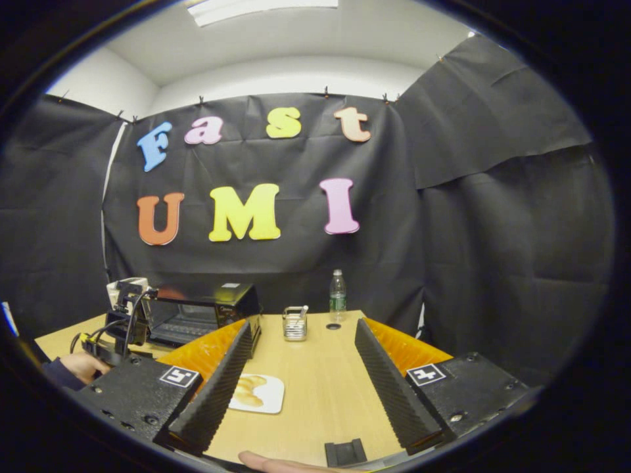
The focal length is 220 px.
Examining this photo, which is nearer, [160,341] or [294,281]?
[160,341]

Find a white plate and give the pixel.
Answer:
(269, 399)

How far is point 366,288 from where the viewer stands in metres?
0.980

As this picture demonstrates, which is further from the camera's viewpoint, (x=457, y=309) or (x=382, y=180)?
(x=382, y=180)

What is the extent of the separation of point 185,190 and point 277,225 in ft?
1.864

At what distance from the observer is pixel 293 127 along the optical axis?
1.086 meters

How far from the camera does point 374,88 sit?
1177 millimetres

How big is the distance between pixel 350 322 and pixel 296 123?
121.4cm

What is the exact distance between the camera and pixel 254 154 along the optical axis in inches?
41.01

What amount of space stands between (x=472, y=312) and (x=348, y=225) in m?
0.722

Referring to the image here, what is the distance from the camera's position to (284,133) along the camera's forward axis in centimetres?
107.9

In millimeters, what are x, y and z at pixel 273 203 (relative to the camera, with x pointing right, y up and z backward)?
(-209, 185, -1026)

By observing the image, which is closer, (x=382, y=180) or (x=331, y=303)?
(x=331, y=303)

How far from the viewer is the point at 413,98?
88.8 centimetres

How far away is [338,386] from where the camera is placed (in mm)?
348

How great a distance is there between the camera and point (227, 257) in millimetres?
959

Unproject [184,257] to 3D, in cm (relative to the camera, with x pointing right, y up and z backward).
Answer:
(-66.6, -11.7, -92.5)

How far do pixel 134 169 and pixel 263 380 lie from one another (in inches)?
59.28
